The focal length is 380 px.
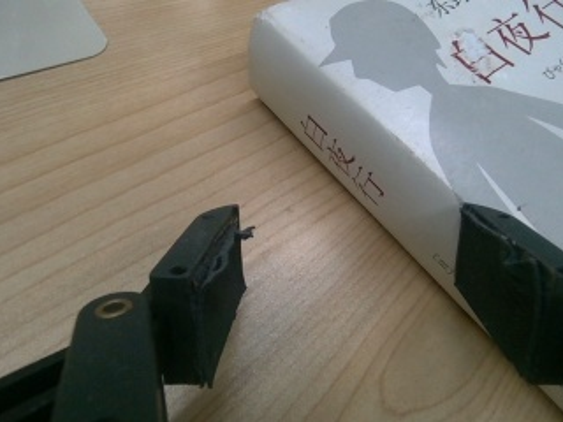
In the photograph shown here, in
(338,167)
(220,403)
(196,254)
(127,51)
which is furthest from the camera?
(127,51)

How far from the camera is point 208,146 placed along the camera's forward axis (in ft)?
0.483

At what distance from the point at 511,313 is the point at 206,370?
60 mm

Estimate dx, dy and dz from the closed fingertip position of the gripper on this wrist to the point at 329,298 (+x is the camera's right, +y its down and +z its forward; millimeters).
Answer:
(-2, 21, 11)

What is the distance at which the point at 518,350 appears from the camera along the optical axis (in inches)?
2.85

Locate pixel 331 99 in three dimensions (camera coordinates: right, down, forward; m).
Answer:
(0.015, -0.033, 0.111)

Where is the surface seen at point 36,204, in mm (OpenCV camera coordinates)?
(-78, -2, 127)

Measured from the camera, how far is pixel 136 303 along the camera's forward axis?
55 millimetres

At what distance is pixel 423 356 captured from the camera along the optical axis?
0.385 ft

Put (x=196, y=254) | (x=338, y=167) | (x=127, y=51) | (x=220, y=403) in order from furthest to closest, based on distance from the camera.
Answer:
(x=127, y=51) > (x=338, y=167) > (x=220, y=403) > (x=196, y=254)

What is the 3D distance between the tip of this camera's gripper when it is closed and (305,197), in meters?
0.033

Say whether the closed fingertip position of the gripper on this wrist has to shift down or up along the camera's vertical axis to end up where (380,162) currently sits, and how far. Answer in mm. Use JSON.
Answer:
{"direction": "up", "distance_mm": 22}

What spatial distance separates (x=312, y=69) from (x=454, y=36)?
0.052 metres

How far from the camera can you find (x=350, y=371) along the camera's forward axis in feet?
0.370

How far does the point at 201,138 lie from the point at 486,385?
131 millimetres

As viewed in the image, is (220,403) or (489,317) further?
(220,403)

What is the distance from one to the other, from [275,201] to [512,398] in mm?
101

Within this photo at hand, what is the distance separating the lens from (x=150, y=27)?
17.6cm

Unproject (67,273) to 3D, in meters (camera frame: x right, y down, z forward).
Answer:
(-0.063, 0.019, 0.118)

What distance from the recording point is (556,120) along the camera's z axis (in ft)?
0.337

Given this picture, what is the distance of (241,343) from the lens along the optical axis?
114mm

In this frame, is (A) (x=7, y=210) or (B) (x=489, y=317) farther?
(A) (x=7, y=210)

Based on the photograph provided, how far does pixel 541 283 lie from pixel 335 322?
6.6 cm

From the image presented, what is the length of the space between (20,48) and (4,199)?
7.0cm

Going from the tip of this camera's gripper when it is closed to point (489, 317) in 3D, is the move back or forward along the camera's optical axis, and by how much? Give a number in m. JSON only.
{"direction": "back", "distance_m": 0.030}

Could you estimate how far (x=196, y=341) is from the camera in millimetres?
62
